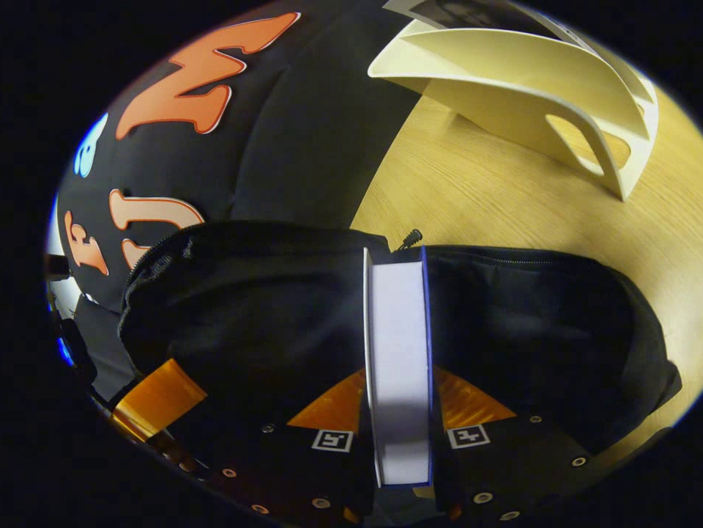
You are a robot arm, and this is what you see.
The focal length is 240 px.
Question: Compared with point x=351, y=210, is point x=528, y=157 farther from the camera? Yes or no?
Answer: No

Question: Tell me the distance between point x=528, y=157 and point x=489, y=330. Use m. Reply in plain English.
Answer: They're about 0.213 m apart.

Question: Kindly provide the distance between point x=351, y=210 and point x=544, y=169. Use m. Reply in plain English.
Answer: Estimated: 0.484 m.

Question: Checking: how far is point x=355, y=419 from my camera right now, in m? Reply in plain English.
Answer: Around 0.080 m.

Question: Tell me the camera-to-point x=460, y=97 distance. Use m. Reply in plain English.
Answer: Around 0.135 m.

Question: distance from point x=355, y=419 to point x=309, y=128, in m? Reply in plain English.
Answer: Looks like 0.493 m.

